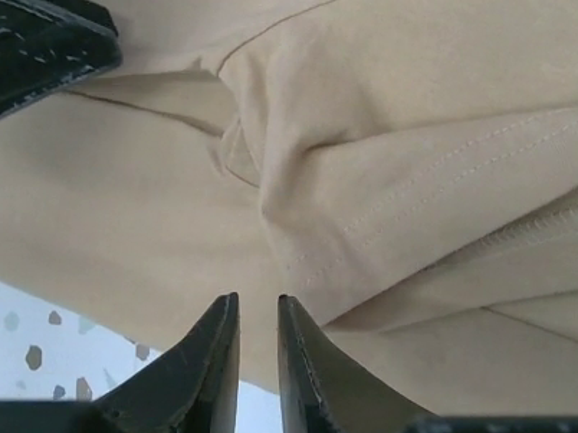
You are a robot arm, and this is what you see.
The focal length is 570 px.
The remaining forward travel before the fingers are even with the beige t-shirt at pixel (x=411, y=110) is 6.2 centimetres.
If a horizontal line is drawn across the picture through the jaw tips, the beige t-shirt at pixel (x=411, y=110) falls above it.
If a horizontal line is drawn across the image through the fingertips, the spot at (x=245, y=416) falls below it.
